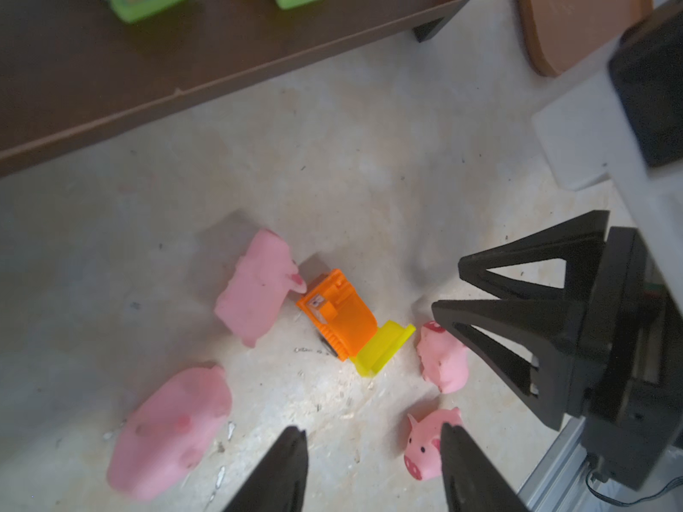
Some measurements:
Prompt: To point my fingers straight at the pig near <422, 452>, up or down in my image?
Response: In the picture, down.

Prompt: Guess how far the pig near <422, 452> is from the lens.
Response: It's about 175 mm away.

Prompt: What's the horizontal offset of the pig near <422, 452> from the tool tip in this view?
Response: 37 mm right or so.

